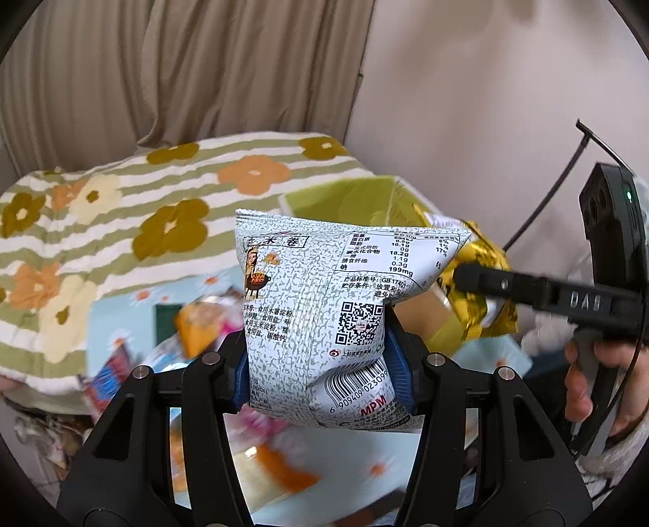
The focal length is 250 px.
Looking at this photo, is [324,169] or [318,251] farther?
[324,169]

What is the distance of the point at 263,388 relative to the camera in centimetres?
8.3

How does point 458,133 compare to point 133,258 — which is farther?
point 458,133

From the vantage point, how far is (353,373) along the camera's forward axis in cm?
8.5

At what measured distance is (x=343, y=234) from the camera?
0.359 ft

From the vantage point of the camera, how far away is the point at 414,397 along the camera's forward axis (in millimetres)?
65

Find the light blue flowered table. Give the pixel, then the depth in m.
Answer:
[118, 316], 0.301 m

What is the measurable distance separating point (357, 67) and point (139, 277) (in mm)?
1509

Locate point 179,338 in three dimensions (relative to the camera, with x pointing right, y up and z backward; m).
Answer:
(-0.182, -0.111, -0.257)

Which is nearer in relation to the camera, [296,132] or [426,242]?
[426,242]

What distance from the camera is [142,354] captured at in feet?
0.910

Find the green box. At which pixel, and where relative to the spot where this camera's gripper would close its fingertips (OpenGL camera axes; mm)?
(337,203), offset (21, 118, -321)

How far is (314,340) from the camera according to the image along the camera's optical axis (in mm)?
82

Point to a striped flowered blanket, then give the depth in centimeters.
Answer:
(122,227), 63.9 centimeters

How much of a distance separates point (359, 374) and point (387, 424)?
3.0 cm

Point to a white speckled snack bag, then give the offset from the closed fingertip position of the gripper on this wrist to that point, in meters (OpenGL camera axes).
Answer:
[325,308], offset (0.000, 0.014, 0.044)

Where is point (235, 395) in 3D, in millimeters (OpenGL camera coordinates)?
(-29, -47, -67)

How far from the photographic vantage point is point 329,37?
102.4cm

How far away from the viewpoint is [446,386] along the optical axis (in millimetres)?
61

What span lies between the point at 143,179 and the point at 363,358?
110.5cm

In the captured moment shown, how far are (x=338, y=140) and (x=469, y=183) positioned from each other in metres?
0.896

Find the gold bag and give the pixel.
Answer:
(473,308)
